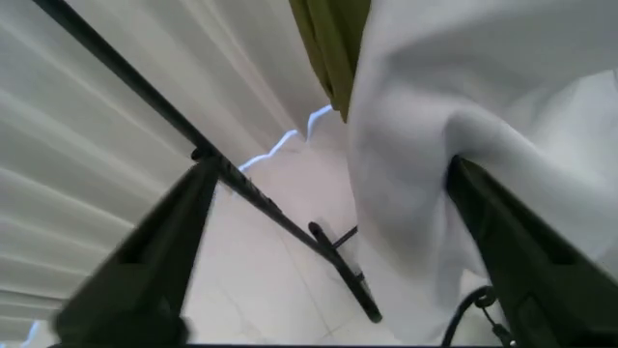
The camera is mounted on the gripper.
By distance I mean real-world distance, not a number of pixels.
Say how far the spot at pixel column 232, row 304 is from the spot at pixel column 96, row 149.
74.5 cm

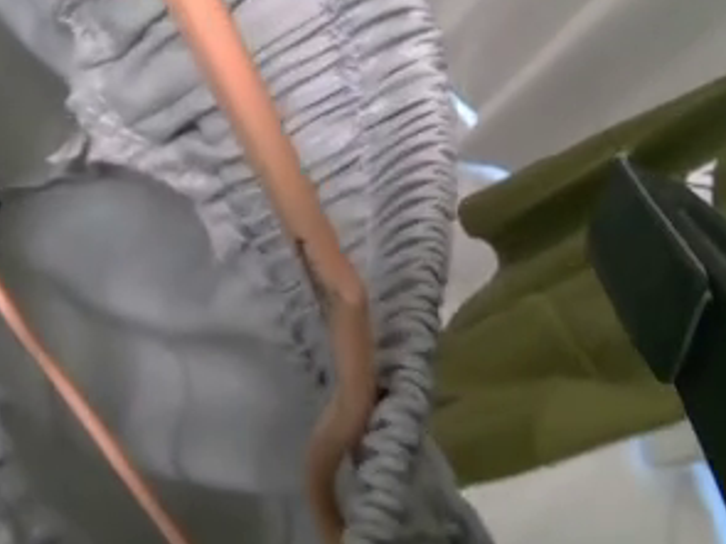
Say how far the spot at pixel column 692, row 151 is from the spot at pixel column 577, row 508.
94.3 cm

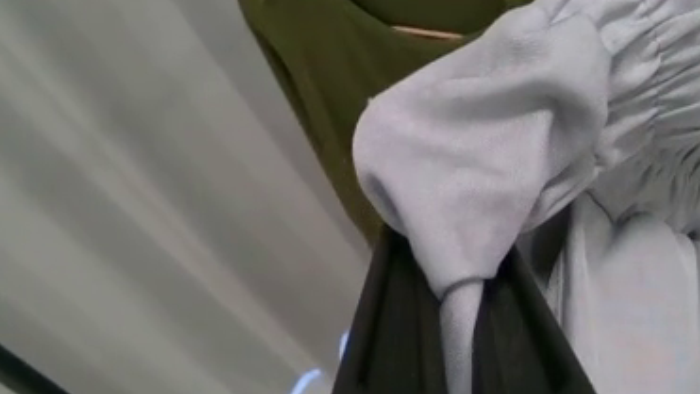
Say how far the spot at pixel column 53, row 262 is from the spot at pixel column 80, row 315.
12.4 cm

